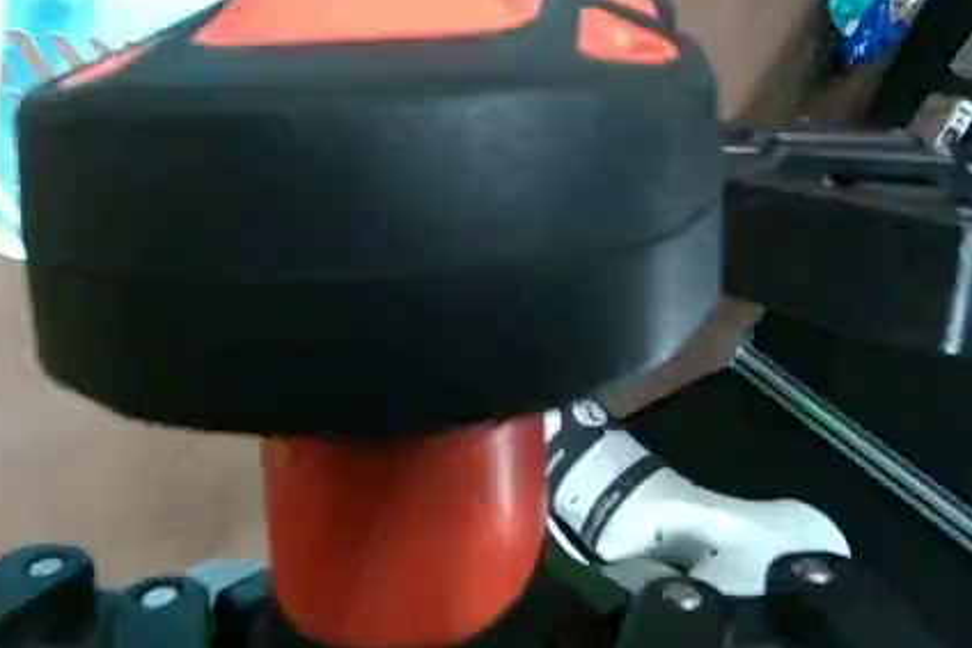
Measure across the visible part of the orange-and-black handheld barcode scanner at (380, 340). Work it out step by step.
Actual span ≈ 5.9 cm
Edge pixels: (37, 340), (684, 340)
Span in the image = 684 - 37 = 647 px
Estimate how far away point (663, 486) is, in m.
0.871
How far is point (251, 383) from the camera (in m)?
0.071
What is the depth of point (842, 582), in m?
0.106
